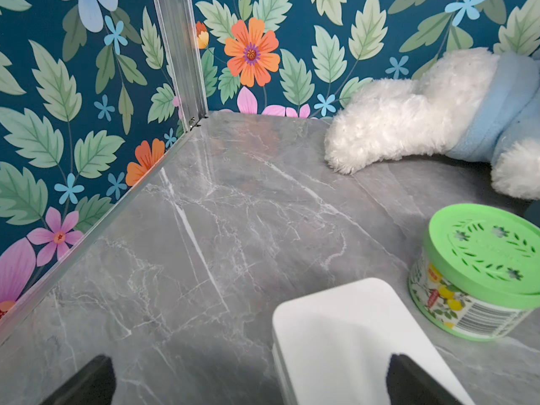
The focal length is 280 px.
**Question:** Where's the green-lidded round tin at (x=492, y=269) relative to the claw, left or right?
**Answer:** Right.

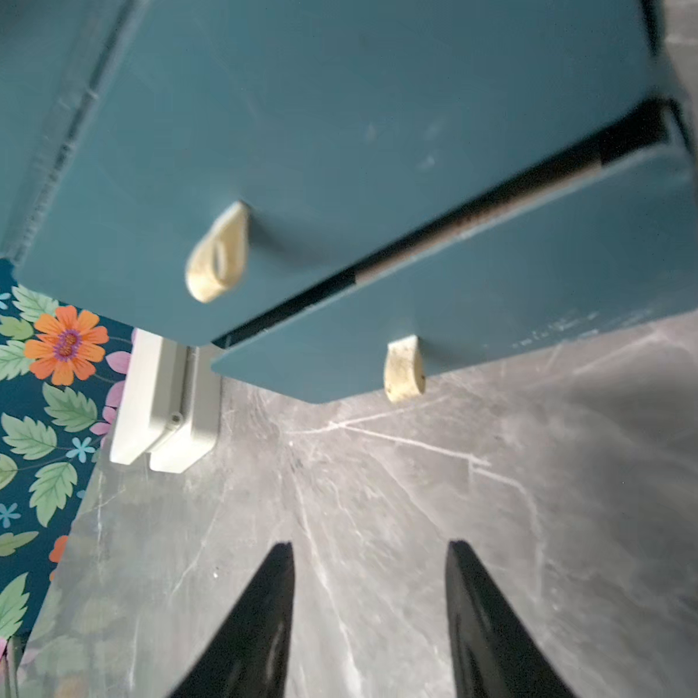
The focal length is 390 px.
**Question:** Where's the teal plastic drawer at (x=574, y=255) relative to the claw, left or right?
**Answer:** Right.

